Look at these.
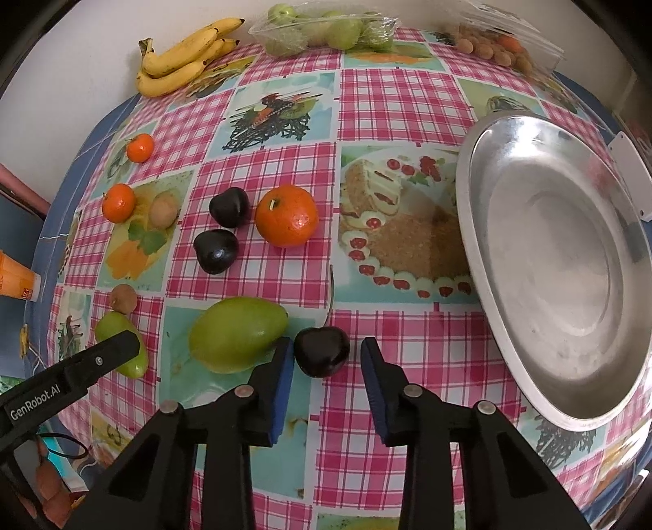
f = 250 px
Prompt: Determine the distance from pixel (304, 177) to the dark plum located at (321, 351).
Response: roughly 11.5 cm

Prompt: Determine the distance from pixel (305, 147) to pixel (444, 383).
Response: roughly 18.1 cm

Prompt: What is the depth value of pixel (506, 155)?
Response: roughly 13.3 cm

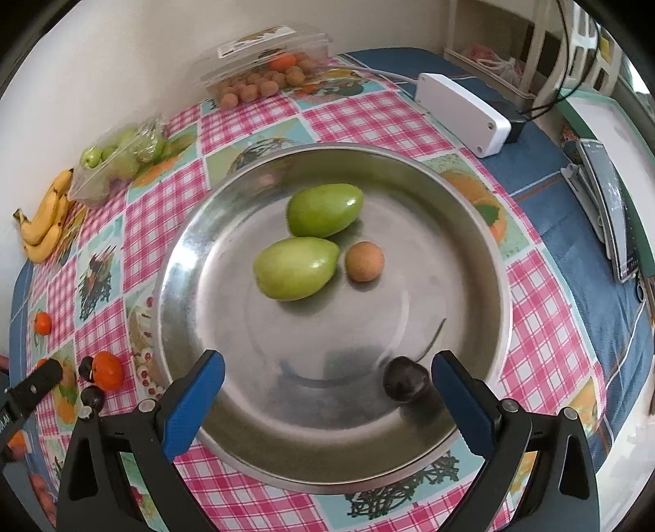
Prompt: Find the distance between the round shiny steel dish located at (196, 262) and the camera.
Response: roughly 17.0 cm

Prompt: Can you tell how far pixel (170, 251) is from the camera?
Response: roughly 15.5 cm

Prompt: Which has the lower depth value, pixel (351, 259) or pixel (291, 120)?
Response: pixel (351, 259)

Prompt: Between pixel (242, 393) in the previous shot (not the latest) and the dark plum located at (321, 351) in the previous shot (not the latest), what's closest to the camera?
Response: pixel (242, 393) in the previous shot (not the latest)

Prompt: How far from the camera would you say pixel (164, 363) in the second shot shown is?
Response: roughly 12.9 cm

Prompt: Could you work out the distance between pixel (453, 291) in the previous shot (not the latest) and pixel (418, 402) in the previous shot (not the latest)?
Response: roughly 7.7 cm

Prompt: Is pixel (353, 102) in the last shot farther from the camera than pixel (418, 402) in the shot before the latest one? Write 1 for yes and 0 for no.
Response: 1

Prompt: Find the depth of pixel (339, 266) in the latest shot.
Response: roughly 17.1 cm

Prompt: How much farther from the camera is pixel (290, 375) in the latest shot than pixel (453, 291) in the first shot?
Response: 2.4 cm

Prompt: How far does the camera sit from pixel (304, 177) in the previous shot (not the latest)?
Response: roughly 16.1 cm

